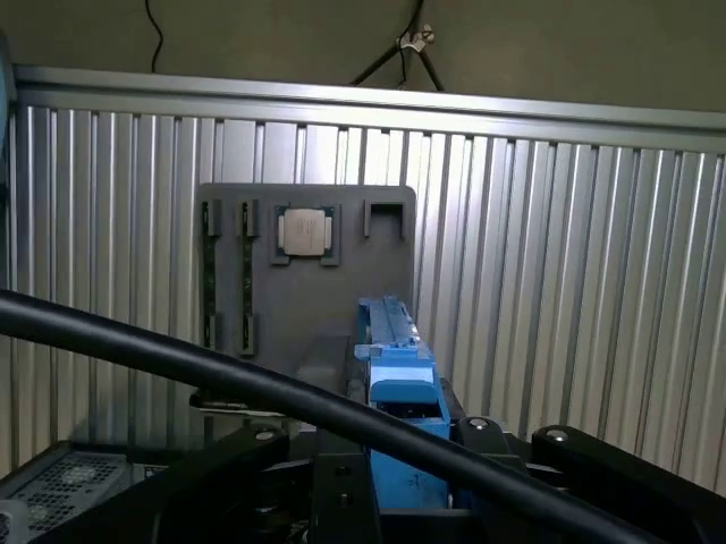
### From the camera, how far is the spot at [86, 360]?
44.2 centimeters

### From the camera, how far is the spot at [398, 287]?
42.7 centimeters

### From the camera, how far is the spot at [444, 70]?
127.0 centimeters

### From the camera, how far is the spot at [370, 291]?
42.5 centimeters

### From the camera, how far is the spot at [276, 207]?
41.1 centimeters

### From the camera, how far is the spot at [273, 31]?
123.8 centimeters

